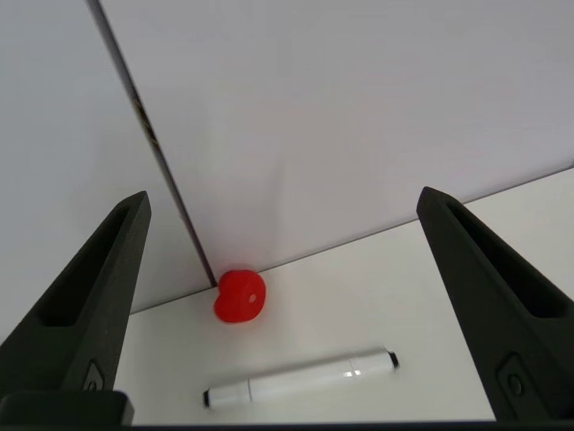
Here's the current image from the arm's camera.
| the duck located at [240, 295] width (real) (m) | 0.043 |
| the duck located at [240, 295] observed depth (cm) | 34.4 |
